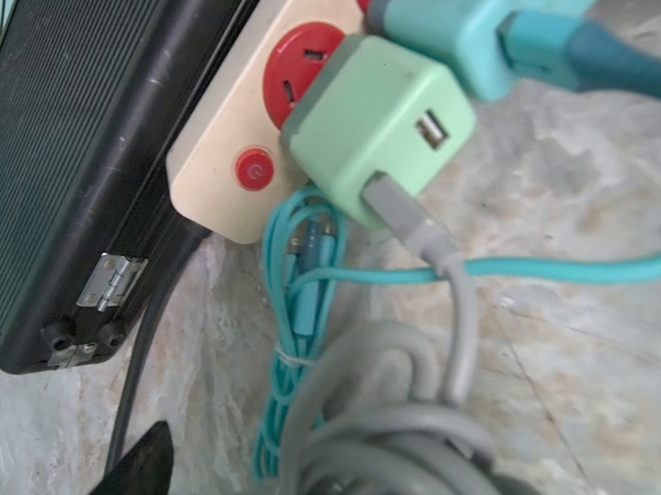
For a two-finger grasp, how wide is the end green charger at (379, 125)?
4.4 centimetres
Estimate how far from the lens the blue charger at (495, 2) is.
7.6 centimetres
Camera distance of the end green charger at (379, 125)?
8.6 centimetres
